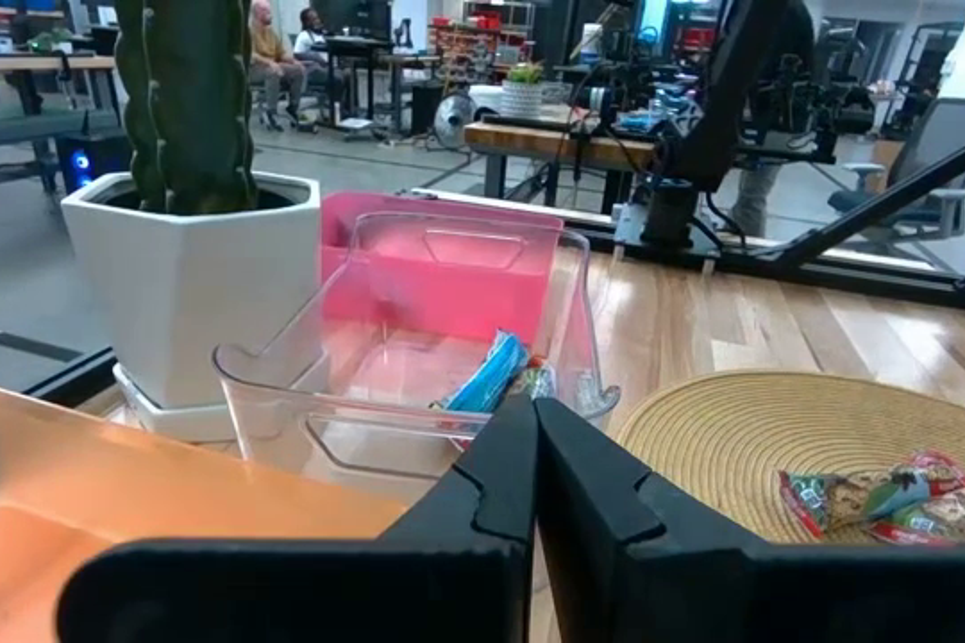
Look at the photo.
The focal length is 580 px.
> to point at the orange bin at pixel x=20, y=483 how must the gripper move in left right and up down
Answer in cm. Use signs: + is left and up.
25.5, -12.2
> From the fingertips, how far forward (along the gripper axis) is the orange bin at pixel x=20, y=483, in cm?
15.5
